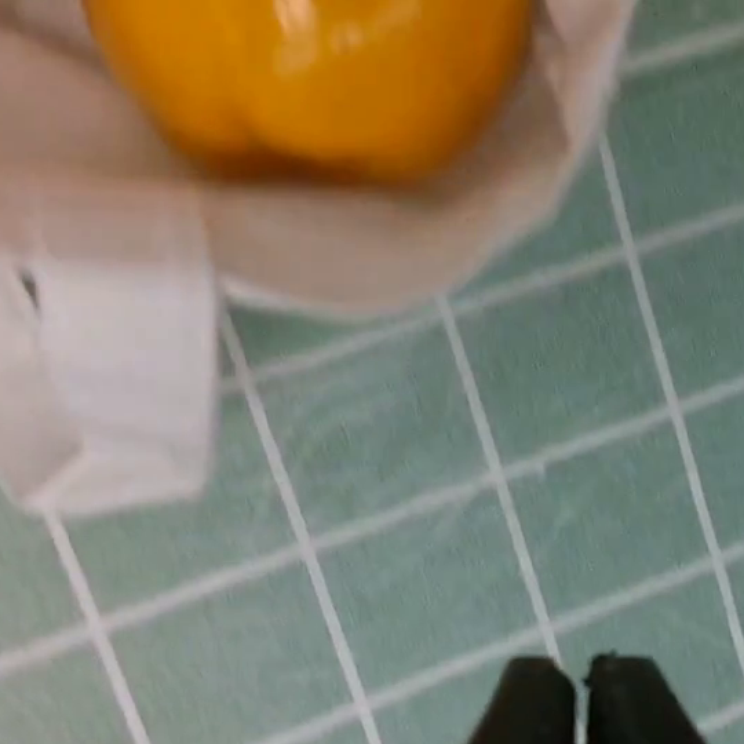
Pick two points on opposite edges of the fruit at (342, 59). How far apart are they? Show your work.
Physical size ≈ 7.0 cm
Opposite edges: (104, 59), (521, 59)
Size in pixels = 521 - 104 = 417 px
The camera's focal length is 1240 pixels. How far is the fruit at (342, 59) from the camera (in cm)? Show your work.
Depth = focal length × physical size / size in pixels = 1240 × 7.0 / 417 = 20.8 cm
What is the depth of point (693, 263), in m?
0.301
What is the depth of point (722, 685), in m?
0.316
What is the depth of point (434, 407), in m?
0.285
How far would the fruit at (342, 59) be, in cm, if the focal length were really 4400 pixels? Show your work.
Depth = focal length × physical size / size in pixels = 4400 × 7.0 / 417 = 73.9 cm
